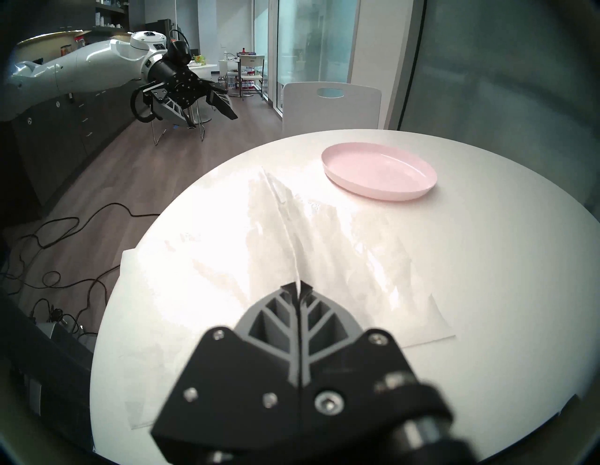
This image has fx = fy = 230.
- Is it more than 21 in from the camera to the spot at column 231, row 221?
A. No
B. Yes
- A.
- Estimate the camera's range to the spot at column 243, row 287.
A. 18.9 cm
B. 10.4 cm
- A.
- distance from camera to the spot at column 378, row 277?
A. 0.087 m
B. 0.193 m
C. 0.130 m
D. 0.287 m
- B.
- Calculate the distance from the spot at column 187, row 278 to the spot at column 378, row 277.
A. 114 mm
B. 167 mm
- B.
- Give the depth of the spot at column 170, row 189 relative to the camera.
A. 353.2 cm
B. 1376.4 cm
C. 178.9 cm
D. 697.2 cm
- C.
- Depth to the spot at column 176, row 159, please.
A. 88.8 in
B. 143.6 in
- A.
